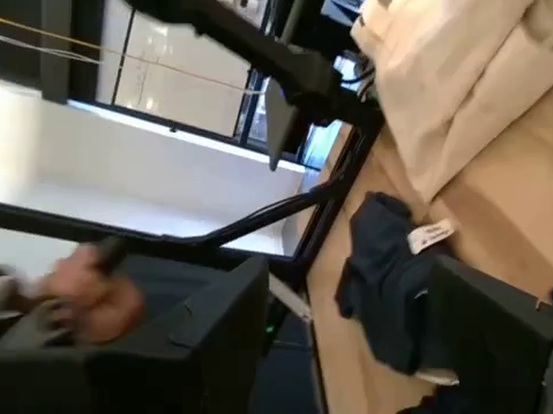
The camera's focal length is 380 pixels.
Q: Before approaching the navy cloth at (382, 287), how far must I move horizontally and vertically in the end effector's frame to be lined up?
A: 0.062 meters to the right / 0.174 meters down
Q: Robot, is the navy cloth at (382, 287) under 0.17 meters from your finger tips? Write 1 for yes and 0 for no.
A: 0
